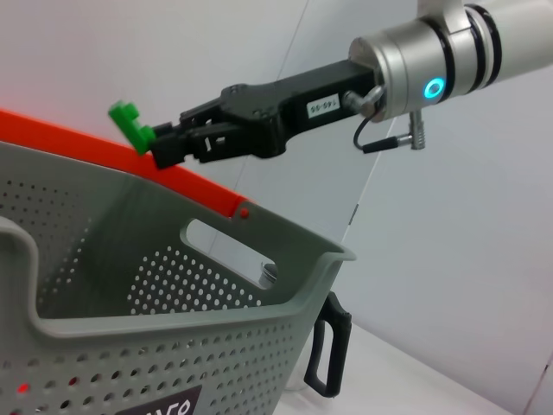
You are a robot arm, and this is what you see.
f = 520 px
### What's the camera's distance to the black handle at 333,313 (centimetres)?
roughly 55.8 centimetres

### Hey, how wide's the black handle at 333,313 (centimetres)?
roughly 3.9 centimetres

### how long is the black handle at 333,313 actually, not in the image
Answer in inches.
roughly 3.9 inches

